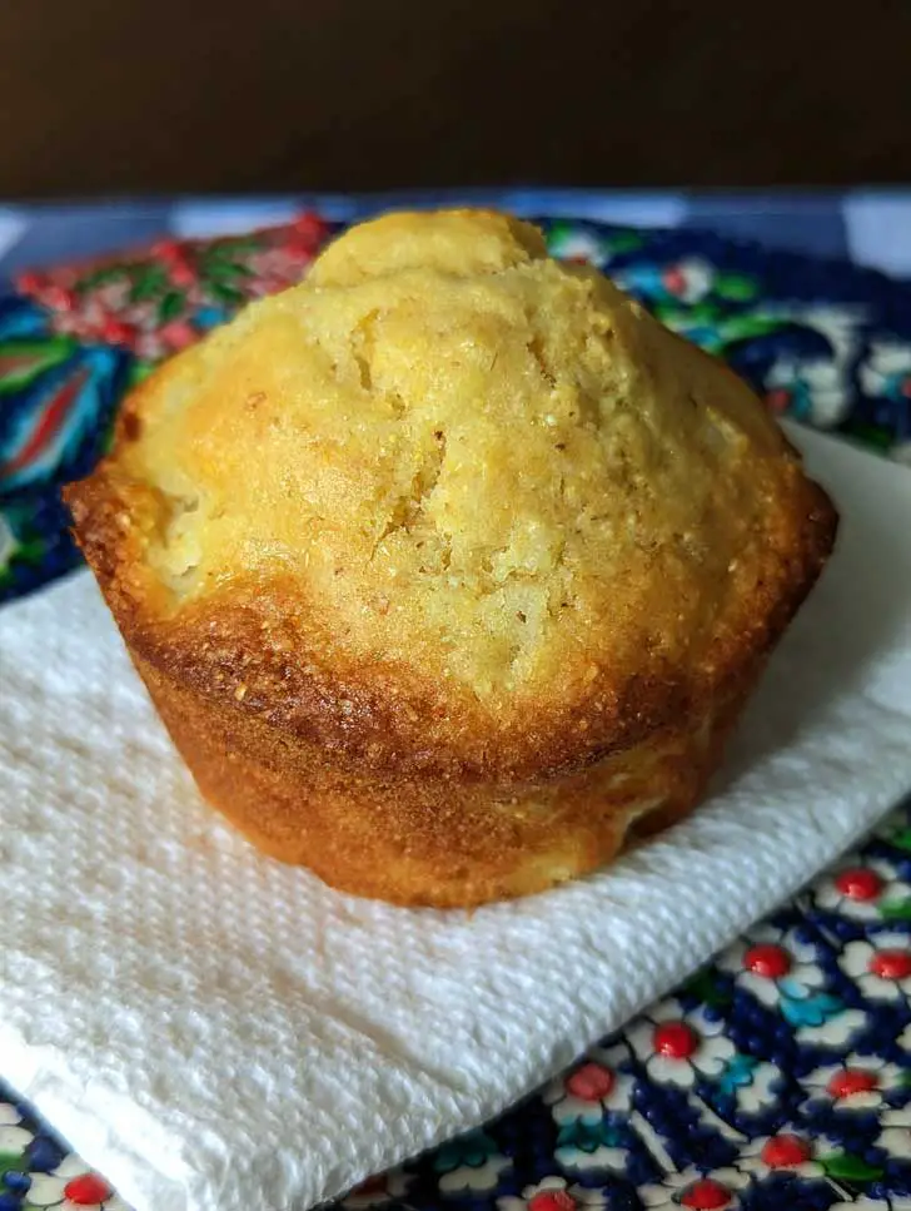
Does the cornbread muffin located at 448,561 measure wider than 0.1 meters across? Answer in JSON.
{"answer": false}

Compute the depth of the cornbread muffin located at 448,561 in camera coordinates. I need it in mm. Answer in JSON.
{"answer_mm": 199}

